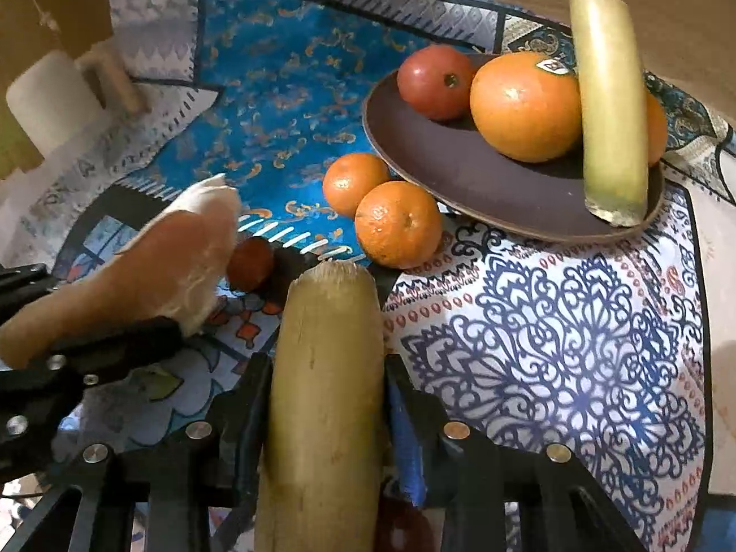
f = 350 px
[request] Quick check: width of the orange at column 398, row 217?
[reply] 0.036 meters
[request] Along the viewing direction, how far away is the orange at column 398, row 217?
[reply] 0.131 meters
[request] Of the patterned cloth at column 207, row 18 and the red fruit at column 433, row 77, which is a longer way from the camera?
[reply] the patterned cloth
